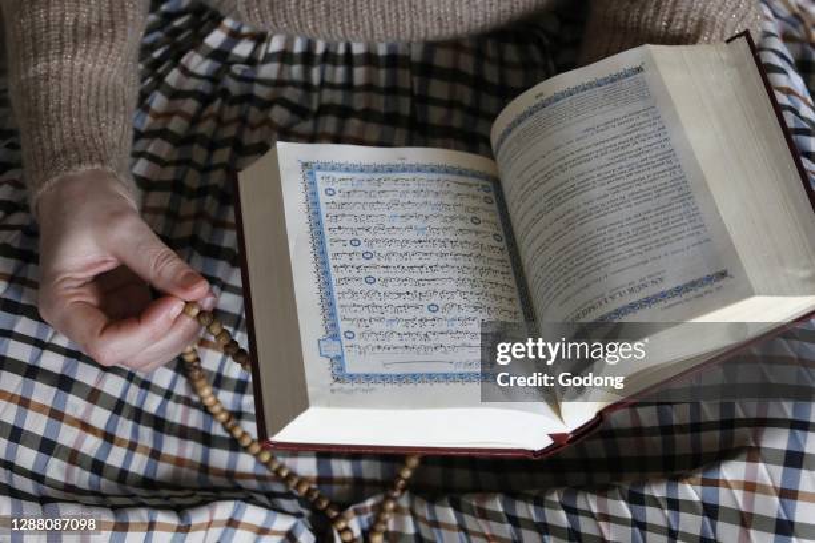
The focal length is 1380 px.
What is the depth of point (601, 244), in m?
0.640
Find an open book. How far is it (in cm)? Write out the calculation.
Position in the image: (522, 250)
Edge pixels: (251, 342), (794, 155)
Apparent size = sqrt((794 - 251)**2 + (342 - 155)**2) = 574 px
Actual size ~ 27.5 cm
Distance from the camera = focal length * actual size / apparent size = 1380 * 27.5 / 574 = 66.1 cm
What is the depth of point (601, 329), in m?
0.629
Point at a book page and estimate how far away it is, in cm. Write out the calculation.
Position in the image: (611, 200)
Edge pixels: (550, 80), (673, 320)
Apparent size = sqrt((673 - 550)**2 + (320 - 80)**2) = 270 px
Actual size ~ 12.8 cm
Distance from the camera = focal length * actual size / apparent size = 1380 * 12.8 / 270 = 65.4 cm
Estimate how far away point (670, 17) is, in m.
0.737
